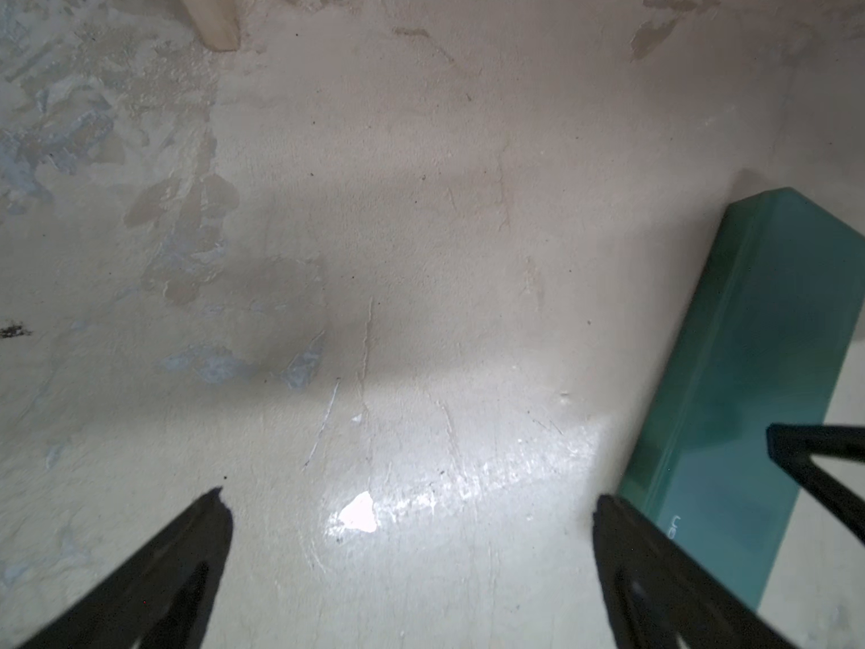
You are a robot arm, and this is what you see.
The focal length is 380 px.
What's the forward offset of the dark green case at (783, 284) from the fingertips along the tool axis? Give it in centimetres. 11.0 cm.
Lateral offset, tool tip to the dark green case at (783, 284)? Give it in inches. Right 7.3 in.
